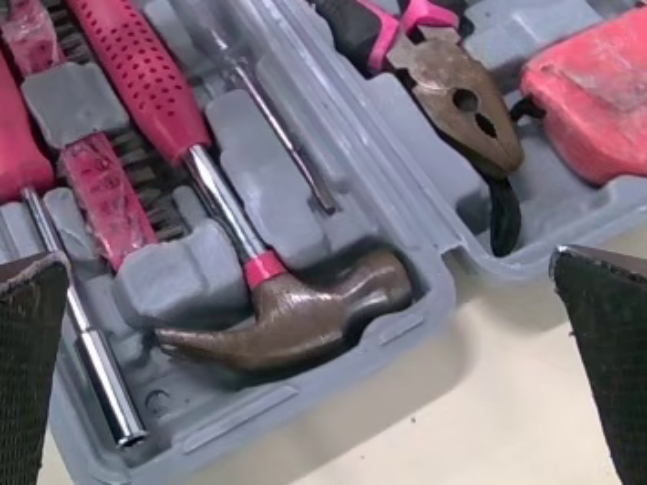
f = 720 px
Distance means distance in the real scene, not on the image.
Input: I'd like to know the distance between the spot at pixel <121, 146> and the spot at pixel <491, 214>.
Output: 123 mm
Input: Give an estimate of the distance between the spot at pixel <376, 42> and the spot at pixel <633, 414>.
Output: 183 mm
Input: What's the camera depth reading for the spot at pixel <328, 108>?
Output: 234 mm
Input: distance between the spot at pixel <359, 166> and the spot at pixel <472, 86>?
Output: 51 mm
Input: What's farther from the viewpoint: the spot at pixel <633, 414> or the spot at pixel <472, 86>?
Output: the spot at pixel <472, 86>
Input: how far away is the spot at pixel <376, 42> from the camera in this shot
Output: 247 mm
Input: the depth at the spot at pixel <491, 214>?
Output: 227 mm
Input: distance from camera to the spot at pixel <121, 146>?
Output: 235 mm
